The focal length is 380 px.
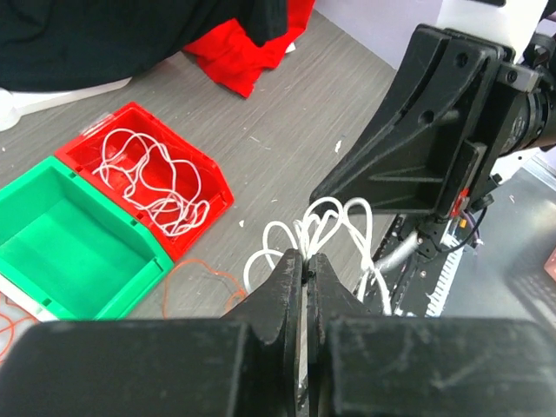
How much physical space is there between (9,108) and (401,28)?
2.262 feet

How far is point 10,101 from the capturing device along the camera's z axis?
517mm

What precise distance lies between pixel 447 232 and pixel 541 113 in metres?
0.45

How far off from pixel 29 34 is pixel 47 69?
0.191ft

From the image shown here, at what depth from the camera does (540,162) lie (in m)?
0.77

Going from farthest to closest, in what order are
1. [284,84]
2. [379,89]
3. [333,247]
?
[379,89] → [284,84] → [333,247]

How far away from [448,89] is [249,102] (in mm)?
502

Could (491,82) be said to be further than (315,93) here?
No

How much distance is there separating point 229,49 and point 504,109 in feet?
1.90

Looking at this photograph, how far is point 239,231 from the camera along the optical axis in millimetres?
546

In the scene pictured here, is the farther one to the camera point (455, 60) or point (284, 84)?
point (284, 84)

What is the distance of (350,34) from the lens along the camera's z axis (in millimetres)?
816

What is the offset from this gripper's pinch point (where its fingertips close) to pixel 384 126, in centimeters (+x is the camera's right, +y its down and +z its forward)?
(5.1, -6.6, 6.1)

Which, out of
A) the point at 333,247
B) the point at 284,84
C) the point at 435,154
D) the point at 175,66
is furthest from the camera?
the point at 284,84

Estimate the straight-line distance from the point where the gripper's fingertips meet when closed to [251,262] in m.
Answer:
0.38

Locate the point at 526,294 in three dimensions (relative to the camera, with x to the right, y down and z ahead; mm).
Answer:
(440, 153, 625)

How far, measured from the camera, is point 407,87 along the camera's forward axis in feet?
0.68

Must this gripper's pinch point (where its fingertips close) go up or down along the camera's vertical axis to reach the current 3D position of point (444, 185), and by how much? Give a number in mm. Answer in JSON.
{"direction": "up", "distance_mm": 33}

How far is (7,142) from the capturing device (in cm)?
52.0

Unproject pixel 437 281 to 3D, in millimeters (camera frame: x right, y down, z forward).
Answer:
(261, 118, 592)

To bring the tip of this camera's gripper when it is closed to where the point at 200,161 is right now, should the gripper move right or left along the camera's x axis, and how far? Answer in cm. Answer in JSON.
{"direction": "left", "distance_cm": 10.9}

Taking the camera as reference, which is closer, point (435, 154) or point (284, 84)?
point (435, 154)

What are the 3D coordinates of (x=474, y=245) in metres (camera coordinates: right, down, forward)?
(0.352, 0.066, 0.642)

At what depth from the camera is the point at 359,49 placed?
79.7cm

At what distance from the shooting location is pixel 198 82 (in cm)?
64.6

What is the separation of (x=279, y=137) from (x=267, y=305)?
0.57m

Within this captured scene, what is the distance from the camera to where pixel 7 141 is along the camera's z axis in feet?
1.71
